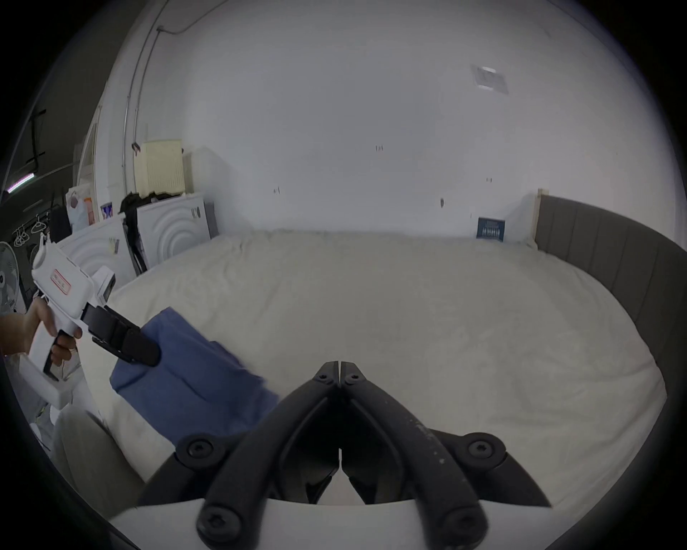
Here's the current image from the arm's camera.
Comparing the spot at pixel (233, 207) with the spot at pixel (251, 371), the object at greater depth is the spot at pixel (233, 207).
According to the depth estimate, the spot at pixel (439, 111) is thirty inches from the camera.
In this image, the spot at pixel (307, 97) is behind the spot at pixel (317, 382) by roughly thirty-one inches.
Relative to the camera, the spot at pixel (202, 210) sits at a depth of forty-eight inches.
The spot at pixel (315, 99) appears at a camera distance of thirty-five inches.
